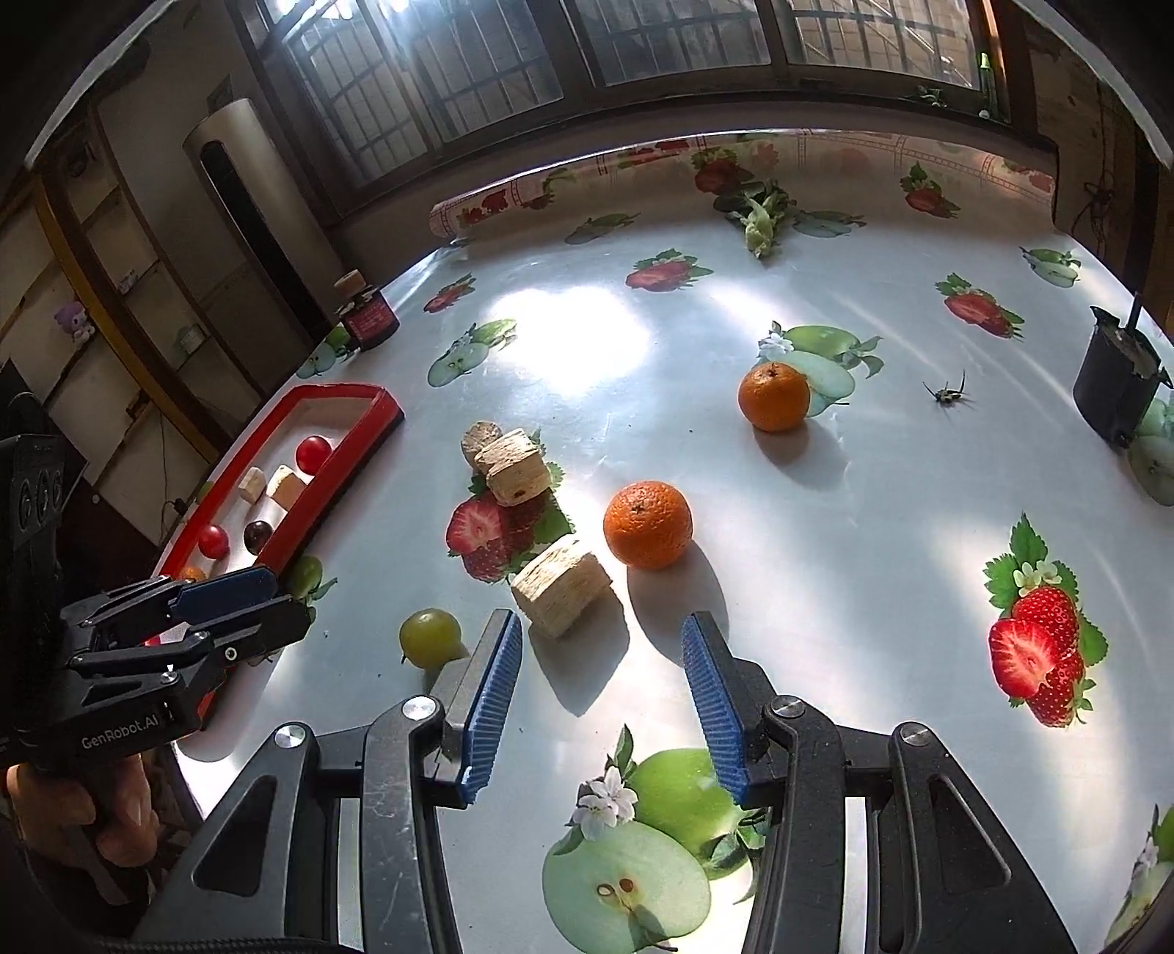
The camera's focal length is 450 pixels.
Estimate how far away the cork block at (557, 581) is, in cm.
18.0
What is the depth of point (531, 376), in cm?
30.5
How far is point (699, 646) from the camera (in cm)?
10.2
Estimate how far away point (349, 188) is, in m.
1.529
